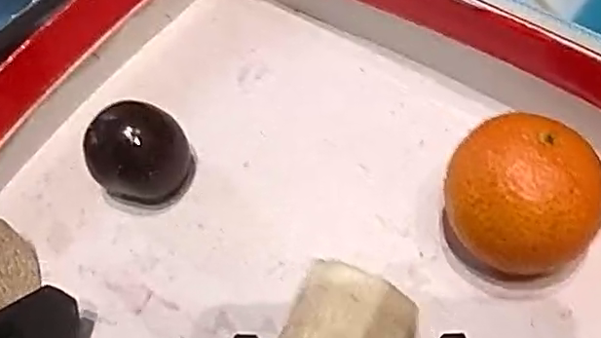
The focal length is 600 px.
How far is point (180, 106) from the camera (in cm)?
18.1
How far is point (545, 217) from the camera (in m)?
0.12
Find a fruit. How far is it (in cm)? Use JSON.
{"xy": [522, 183], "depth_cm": 11.6}
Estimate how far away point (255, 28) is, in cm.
19.3
